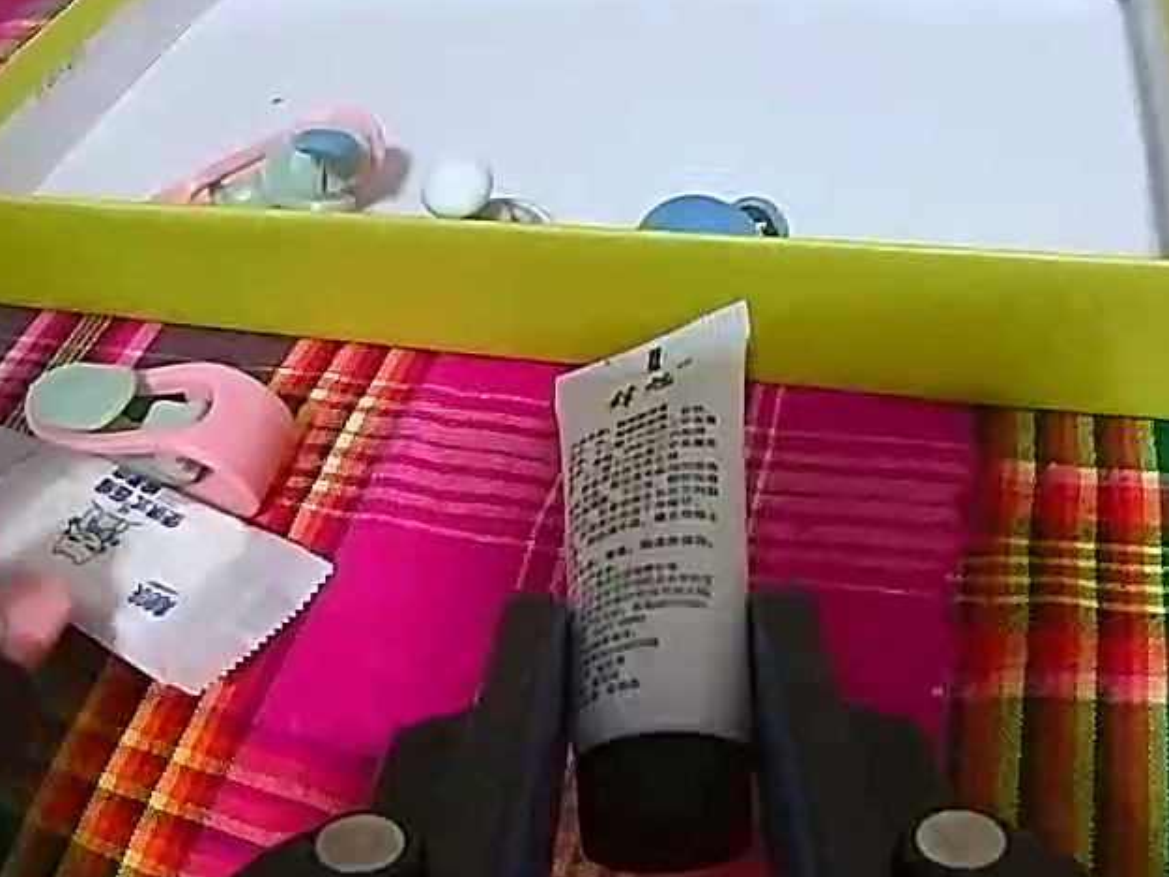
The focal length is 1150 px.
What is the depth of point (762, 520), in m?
0.176
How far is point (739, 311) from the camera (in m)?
0.147
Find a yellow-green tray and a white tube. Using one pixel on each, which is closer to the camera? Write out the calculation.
Yellow-green tray: pixel (560, 300), depth ≈ 19.2 cm
White tube: pixel (663, 505), depth ≈ 12.6 cm
Depths: 12.6 < 19.2
Closer: white tube
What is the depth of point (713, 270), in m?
0.177
